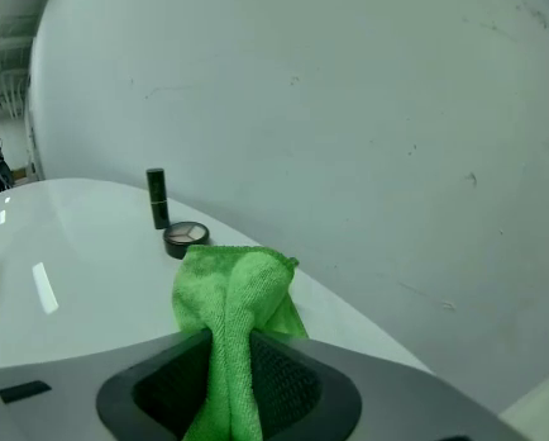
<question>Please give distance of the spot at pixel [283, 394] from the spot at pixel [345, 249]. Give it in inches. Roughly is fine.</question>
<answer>approximately 6 in</answer>
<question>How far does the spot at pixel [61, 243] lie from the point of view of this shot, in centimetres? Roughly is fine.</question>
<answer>approximately 14 cm</answer>
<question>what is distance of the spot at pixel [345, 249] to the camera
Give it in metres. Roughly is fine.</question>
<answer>approximately 0.20 m</answer>
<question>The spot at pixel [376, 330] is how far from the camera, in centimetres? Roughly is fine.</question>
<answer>approximately 14 cm</answer>
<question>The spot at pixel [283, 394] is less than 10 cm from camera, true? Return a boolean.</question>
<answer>true</answer>
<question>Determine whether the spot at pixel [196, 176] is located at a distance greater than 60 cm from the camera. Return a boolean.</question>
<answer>false</answer>
